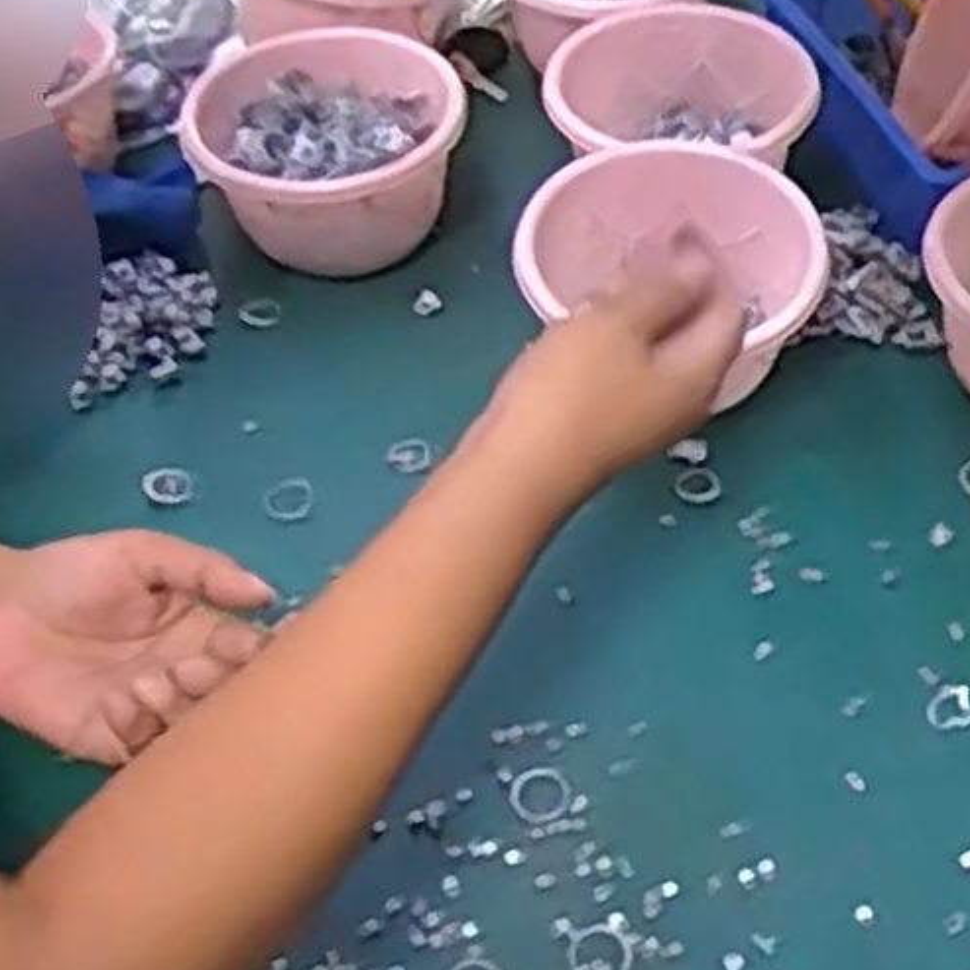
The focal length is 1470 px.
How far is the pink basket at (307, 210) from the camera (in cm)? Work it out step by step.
Endpoints: (178, 123), (467, 123)
Physical size ≈ 16.2 cm
Size in pixels = 467 - 178 = 289 px
Distance = focal length × physical size / size in pixels = 1470 × 16.2 / 289 = 82.4 cm
